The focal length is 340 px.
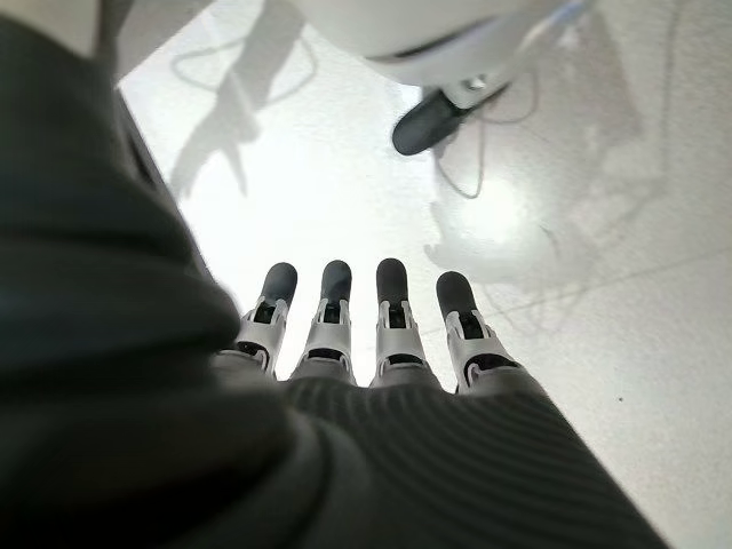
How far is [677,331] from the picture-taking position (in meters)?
0.501

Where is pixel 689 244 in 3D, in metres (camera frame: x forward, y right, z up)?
(0.476, 0.501, 0.047)

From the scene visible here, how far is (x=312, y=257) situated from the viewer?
686 mm

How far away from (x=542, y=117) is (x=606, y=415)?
19.63 inches

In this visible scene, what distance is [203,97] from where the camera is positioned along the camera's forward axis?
65.7 centimetres

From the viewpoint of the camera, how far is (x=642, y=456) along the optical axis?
22.27 inches

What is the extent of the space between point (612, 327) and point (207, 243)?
2.471ft

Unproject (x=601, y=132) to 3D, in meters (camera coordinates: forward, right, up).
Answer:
(0.476, 0.372, 0.204)

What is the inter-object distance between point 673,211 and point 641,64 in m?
0.204

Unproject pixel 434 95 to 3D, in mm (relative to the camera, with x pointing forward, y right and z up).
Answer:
(509, 145, 271)

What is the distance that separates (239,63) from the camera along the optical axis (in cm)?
62.2

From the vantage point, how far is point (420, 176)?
578 mm

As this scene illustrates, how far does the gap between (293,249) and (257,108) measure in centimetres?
27.3

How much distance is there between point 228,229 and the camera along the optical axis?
0.716 metres

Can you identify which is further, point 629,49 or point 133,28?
point 133,28

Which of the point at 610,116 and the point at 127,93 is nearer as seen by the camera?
the point at 610,116

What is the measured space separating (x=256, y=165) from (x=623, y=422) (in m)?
0.792

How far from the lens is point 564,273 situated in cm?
53.6

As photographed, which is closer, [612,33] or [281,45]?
[612,33]

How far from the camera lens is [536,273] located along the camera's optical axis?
552 millimetres

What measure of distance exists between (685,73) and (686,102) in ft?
0.120
